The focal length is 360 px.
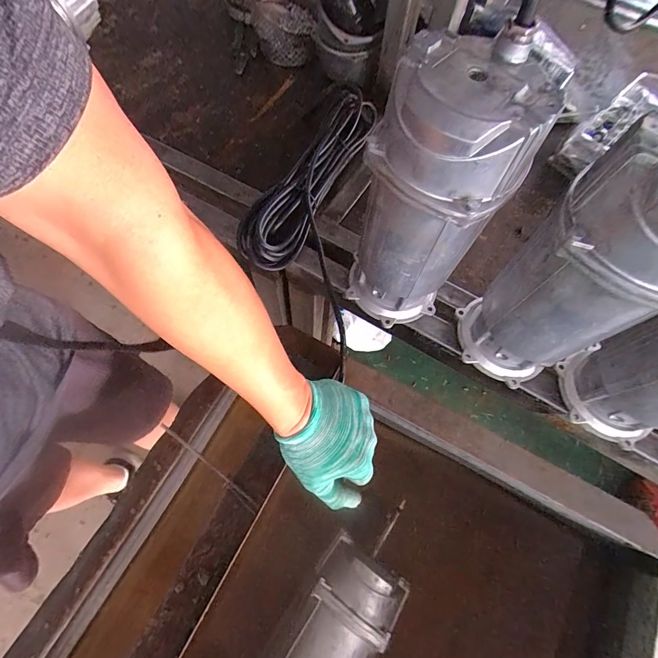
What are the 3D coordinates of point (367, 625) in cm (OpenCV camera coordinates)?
(4.9, 37.0, 44.5)

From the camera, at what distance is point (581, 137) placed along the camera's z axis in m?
0.611

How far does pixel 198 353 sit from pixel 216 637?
1.668 feet

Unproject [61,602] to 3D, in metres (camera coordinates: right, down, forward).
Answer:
(-0.275, 0.281, 0.366)

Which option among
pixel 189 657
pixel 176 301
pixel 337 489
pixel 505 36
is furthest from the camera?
pixel 189 657

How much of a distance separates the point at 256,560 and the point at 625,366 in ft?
1.940

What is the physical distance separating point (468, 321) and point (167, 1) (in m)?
1.058

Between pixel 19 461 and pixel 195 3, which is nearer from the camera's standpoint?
pixel 19 461

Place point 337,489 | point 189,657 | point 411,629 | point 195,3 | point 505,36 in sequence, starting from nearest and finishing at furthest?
point 505,36
point 337,489
point 189,657
point 411,629
point 195,3

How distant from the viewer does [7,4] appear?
138 mm

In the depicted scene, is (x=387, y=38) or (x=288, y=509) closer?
(x=288, y=509)

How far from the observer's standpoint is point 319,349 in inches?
18.97

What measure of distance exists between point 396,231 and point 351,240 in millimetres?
209

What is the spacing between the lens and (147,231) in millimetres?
190

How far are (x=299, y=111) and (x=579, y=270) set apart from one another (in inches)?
22.21

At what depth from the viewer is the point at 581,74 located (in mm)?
732

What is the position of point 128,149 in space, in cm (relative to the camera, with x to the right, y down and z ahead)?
(-10.4, -9.3, 18.5)

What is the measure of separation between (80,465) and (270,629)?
62.0cm

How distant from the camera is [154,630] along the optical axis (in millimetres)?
360

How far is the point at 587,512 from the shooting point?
16.82 inches

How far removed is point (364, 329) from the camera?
108.1 centimetres

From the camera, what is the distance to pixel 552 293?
0.325 meters
